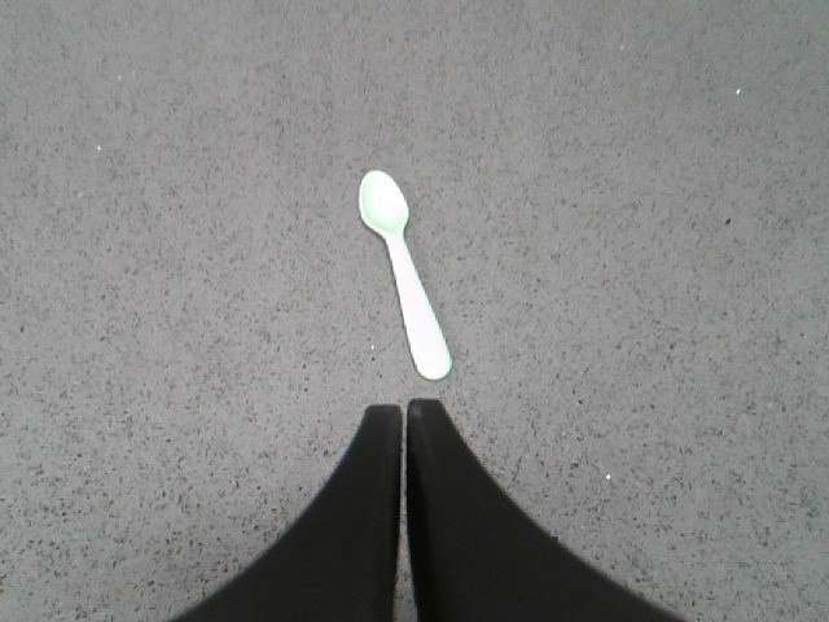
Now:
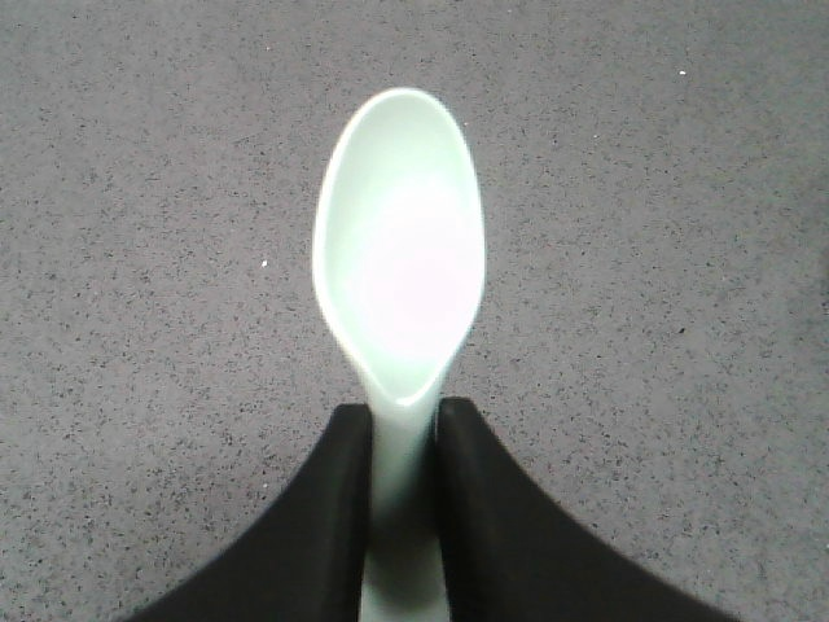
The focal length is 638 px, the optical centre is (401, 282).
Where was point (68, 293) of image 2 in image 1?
[97, 210]
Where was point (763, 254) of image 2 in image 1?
[804, 148]
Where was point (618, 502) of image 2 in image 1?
[674, 383]
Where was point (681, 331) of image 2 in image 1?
[726, 222]
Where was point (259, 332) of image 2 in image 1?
[292, 239]
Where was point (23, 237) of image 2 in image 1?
[51, 161]
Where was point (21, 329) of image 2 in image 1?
[53, 244]
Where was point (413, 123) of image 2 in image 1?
moved
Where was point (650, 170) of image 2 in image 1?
[680, 76]
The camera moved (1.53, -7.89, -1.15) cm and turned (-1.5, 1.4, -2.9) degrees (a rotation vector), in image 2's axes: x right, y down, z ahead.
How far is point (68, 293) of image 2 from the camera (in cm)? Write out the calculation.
Same point in image 1: (97, 210)
Lens distortion: small
Without the rotation = (97, 210) rotated by (1.5, -1.4, 2.9) degrees = (81, 176)
Disparity in y = 176 - 293 = -117 px
Pixels from centre = 176 - 282 = -106 px
Depth = (focal length * move down - pixels from centre * move ahead) / disparity = (638 * (-7.89) - (-106) * (-1.15)) / (-117) = (-5033.82 - 121.9) / (-117) = -5155.72 / (-117) = 44.1 cm
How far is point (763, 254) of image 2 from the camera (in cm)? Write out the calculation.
Same point in image 1: (804, 148)
Lens distortion: small
Without the rotation = (804, 148) rotated by (1.5, -1.4, 2.9) degrees = (791, 153)
Disparity in y = 153 - 254 = -101 px
Pixels from centre = 153 - 282 = -129 px
Depth = (focal length * move down - pixels from centre * move ahead) / disparity = (638 * (-7.89) - (-129) * (-1.15)) / (-101) = (-5033.82 - 148.35) / (-101) = -5182.17 / (-101) = 51.3 cm
